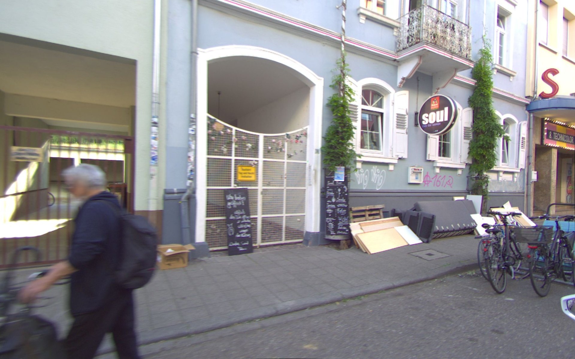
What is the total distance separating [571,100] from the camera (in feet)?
35.8

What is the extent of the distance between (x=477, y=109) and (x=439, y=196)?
3106 mm

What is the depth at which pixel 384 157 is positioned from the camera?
7527mm

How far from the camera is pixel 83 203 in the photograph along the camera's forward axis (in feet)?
6.08

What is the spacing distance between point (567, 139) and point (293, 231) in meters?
14.2

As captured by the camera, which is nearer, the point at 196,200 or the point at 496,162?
the point at 196,200

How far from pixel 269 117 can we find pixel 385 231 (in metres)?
4.48

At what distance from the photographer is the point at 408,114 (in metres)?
8.11

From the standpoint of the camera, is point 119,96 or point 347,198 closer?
point 347,198

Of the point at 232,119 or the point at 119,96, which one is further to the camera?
the point at 232,119

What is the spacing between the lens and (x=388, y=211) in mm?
7682

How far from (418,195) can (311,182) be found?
140 inches

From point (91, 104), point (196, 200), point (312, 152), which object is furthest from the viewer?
point (91, 104)

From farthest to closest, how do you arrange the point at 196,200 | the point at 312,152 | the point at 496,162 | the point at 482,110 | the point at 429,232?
1. the point at 496,162
2. the point at 482,110
3. the point at 429,232
4. the point at 312,152
5. the point at 196,200

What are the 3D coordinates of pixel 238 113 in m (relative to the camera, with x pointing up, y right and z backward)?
(2.40, -1.86, -10.78)

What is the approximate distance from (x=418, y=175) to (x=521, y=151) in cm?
594

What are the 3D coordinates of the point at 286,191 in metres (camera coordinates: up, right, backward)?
(-0.26, -0.09, -7.83)

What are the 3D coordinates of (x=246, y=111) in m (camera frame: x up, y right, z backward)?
(2.37, -1.52, -10.38)

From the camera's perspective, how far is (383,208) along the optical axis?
24.9ft

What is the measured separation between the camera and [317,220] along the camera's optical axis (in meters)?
6.61

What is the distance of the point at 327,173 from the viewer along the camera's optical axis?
6.41 meters

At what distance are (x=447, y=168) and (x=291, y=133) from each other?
200 inches

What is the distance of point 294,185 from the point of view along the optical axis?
6.59 m
